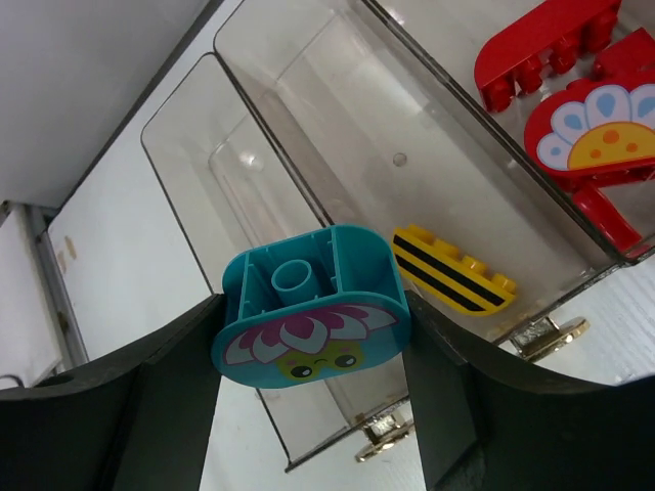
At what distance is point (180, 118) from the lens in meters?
0.279

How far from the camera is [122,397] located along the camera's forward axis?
0.071m

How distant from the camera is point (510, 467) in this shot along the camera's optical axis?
6.3 cm

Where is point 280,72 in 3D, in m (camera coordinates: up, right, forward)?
(0.128, -0.035, 0.292)

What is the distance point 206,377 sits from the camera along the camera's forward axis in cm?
11.6

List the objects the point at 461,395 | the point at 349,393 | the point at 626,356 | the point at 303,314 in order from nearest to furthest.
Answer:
1. the point at 461,395
2. the point at 303,314
3. the point at 626,356
4. the point at 349,393

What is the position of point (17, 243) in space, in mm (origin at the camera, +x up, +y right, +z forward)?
(5, -346, 443)

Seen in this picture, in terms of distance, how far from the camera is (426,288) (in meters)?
0.190

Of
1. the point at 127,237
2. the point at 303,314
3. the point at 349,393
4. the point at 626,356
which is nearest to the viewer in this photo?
the point at 303,314

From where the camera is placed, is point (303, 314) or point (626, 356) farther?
point (626, 356)

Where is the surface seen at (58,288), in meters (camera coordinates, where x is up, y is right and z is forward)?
(-0.041, -0.271, 0.401)

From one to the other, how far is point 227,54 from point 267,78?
4.4cm

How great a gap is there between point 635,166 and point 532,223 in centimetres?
5.2

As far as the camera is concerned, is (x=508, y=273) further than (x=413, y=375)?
Yes

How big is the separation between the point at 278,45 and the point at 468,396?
28.4 centimetres

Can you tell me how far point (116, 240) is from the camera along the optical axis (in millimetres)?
364

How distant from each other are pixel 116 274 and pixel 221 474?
19.4 centimetres

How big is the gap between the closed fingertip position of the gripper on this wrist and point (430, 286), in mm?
66

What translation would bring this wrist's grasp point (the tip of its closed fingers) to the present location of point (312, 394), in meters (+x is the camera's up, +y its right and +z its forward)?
(-0.071, -0.005, 0.101)

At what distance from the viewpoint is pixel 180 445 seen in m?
0.097

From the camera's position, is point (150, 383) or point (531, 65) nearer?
point (150, 383)

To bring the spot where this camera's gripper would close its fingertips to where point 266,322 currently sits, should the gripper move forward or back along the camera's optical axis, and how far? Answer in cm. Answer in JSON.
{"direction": "back", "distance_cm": 3.6}

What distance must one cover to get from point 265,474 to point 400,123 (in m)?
0.239

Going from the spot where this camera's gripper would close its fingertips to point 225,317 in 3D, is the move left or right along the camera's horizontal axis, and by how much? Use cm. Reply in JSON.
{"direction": "left", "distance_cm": 3.0}

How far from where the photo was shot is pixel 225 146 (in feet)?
1.016

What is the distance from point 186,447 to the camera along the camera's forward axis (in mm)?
101

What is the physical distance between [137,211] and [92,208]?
7.0 cm
